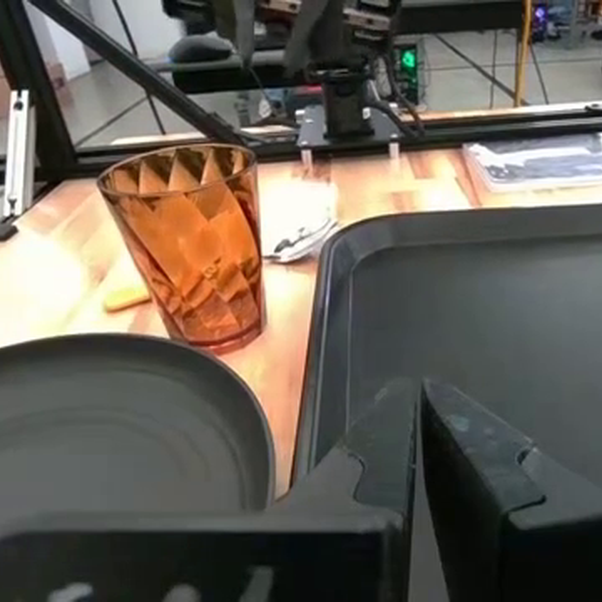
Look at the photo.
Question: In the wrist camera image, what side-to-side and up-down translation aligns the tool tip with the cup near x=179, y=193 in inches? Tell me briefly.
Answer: Correction is 4.4 inches left and 0.4 inches up.

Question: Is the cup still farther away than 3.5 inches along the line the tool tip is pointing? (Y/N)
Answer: Y

